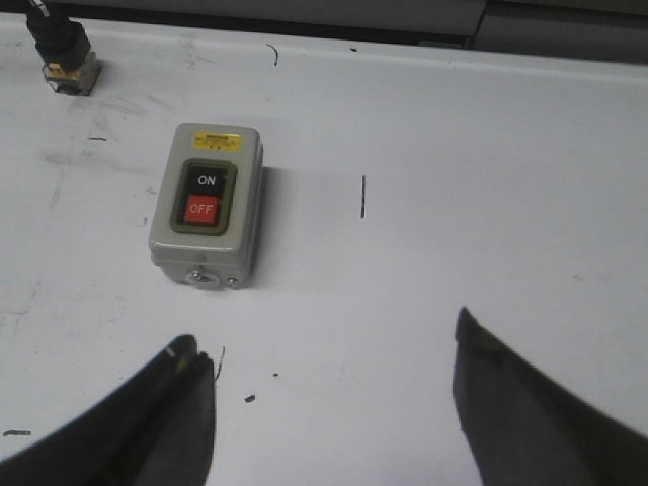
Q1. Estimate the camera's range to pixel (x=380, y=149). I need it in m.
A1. 0.395 m.

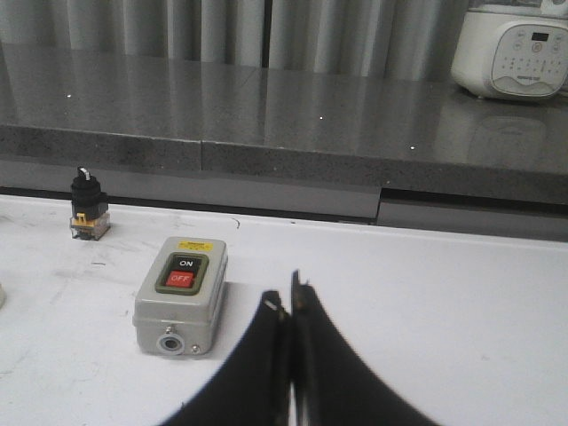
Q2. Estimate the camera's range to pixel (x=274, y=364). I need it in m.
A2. 0.078 m.

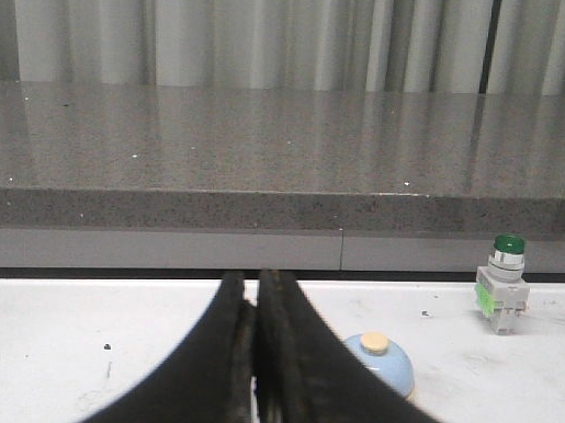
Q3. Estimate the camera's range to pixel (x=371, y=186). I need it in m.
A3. 0.543 m.

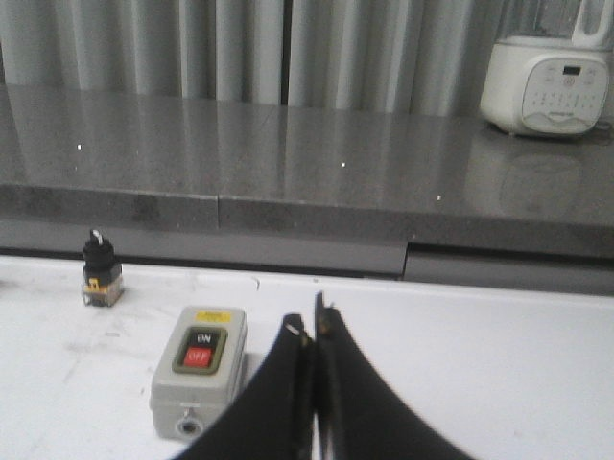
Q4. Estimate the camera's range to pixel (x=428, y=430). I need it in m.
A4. 0.067 m.

